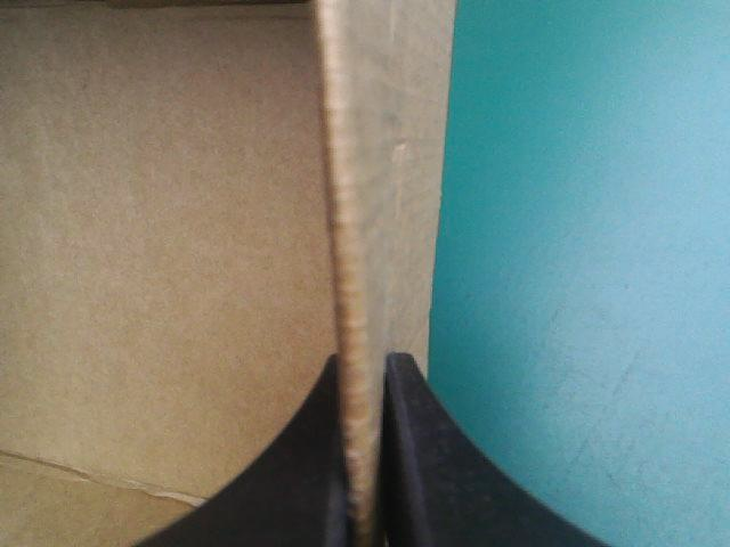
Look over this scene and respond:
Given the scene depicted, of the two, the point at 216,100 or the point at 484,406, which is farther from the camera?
the point at 484,406

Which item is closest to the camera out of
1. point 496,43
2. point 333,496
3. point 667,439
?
point 333,496

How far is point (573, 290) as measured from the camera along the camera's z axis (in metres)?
0.34

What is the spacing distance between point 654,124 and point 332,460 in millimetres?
351

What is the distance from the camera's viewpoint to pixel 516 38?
1.344 feet

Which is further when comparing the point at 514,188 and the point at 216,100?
the point at 514,188

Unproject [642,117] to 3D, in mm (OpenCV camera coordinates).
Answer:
(177, -82, 360)

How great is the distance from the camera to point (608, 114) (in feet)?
1.21

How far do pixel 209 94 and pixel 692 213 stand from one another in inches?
11.18

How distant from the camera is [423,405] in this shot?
0.10 m

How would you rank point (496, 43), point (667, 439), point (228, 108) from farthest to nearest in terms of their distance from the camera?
1. point (496, 43)
2. point (667, 439)
3. point (228, 108)

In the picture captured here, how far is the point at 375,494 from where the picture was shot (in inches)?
3.70

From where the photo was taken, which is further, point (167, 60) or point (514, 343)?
point (514, 343)

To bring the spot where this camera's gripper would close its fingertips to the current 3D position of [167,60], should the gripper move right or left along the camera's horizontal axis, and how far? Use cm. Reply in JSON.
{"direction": "left", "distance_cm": 6.6}

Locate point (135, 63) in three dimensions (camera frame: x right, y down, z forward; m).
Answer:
(-0.076, -0.061, 0.189)

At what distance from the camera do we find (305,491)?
7.0 centimetres

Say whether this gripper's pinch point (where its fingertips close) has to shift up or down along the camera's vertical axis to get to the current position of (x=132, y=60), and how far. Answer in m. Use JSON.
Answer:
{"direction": "up", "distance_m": 0.094}

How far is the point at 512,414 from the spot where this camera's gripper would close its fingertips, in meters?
0.22

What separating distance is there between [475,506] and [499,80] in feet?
1.23

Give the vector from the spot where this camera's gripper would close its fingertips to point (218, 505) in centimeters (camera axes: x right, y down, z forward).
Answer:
(-1.8, -0.2, -5.6)

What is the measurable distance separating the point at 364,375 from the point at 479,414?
0.25 meters

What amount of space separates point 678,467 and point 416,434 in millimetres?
265

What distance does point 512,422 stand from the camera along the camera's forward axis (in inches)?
12.53

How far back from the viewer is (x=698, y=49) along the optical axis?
1.198ft

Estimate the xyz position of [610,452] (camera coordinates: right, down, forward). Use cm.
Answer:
(13.0, 10.8, 29.9)

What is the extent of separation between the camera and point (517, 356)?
1.084 ft
